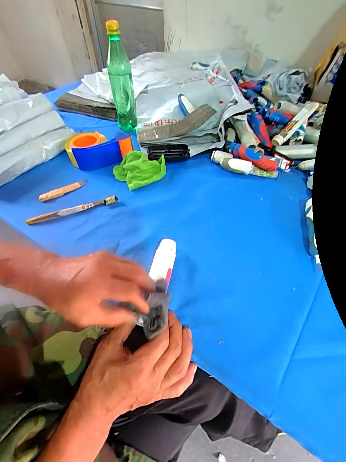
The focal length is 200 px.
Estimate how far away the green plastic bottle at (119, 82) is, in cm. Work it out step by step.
Opposite edges: (110, 19), (129, 131)
Actual size parallel to the image plane ≈ 31.8 cm
Size in pixels = √((129 - 110)² + (131 - 19)²) = 114 px
Depth = focal length × actual size / size in pixels = 200 × 31.8 / 114 = 55.8 cm
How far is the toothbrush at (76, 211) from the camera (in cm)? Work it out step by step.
Opposite edges: (26, 222), (118, 198)
Actual size parallel to the image plane ≈ 20.5 cm
Size in pixels = √((118 - 26)² + (222 - 198)²) = 95 px
Depth = focal length × actual size / size in pixels = 200 × 20.5 / 95 = 43.2 cm
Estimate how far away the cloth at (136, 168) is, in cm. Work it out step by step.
Opposite edges: (112, 170), (166, 170)
Actual size parallel to the image plane ≈ 13.2 cm
Size in pixels = 166 - 112 = 54 px
Depth = focal length × actual size / size in pixels = 200 × 13.2 / 54 = 48.9 cm
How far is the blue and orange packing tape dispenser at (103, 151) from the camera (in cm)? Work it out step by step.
Opposite edges: (67, 153), (133, 147)
Actual size parallel to the image plane ≈ 17.3 cm
Size in pixels = √((133 - 67)² + (153 - 147)²) = 66 px
Depth = focal length × actual size / size in pixels = 200 × 17.3 / 66 = 52.4 cm
